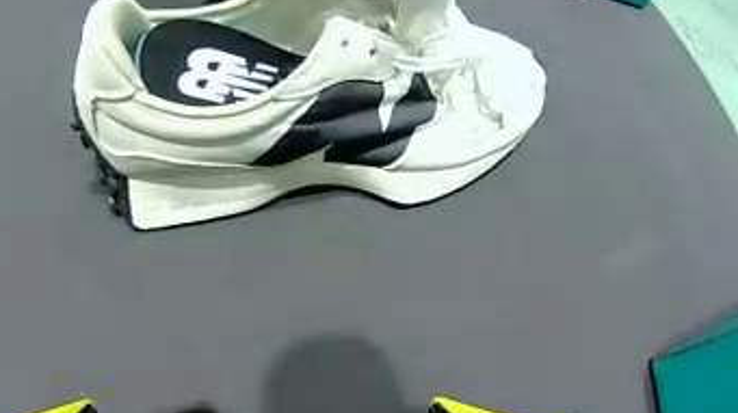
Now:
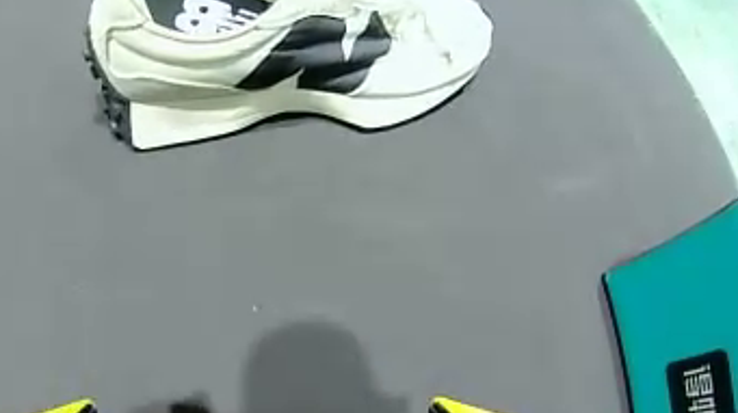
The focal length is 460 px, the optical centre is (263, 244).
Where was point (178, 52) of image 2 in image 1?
[181, 130]
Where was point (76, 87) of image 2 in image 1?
[69, 153]
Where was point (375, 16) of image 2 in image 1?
[419, 77]
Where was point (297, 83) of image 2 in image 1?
[324, 157]
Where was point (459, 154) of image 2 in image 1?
[506, 231]
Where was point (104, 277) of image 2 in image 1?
[103, 380]
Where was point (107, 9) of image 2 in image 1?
[90, 76]
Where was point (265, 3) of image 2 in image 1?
[285, 55]
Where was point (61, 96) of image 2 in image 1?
[53, 165]
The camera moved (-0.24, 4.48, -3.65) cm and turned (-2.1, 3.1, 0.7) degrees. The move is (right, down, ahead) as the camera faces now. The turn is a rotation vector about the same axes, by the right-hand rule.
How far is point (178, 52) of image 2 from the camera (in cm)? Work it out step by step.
Match in image 1: (181, 130)
Lens distortion: too large to triangulate
Estimated depth ~ 22.5 cm
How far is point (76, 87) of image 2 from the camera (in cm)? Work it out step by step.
Match in image 1: (69, 153)
Lens distortion: too large to triangulate
Estimated depth ~ 30.4 cm
